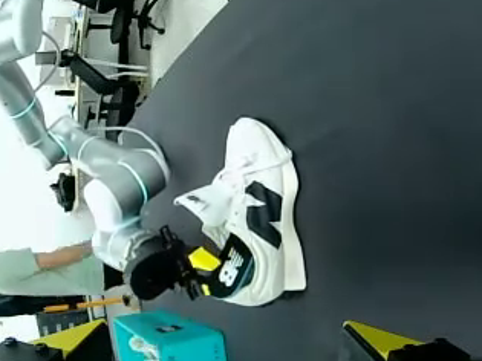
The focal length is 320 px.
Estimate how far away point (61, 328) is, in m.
2.558
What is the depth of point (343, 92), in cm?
39.1
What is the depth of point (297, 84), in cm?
45.9
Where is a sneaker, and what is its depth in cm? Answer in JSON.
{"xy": [245, 211], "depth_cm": 44.6}
